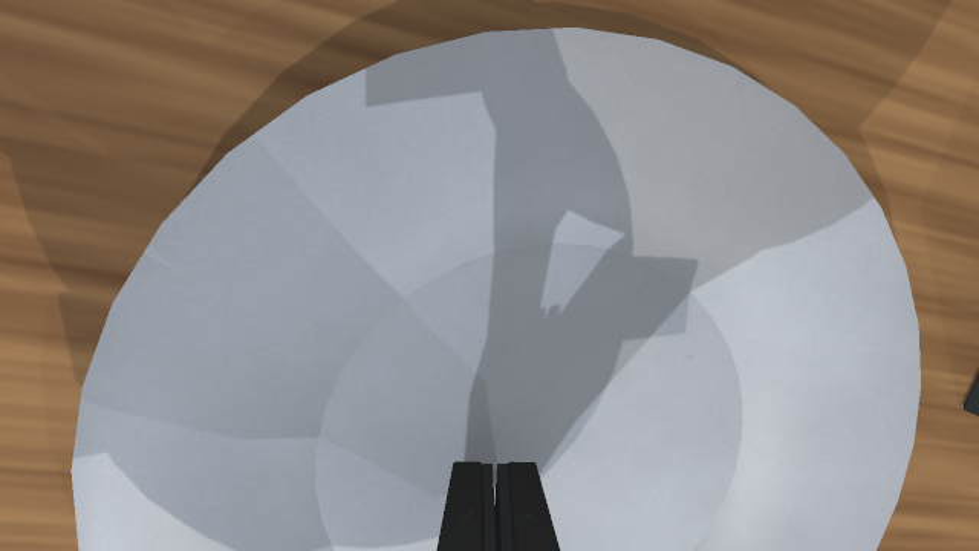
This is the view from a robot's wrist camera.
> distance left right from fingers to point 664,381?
39 millimeters right
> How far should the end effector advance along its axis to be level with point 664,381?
19 millimeters
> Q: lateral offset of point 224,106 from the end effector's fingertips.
46 millimeters left
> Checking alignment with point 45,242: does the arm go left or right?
left
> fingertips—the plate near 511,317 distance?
36 millimeters
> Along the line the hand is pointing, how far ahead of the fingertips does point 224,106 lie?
22 millimeters
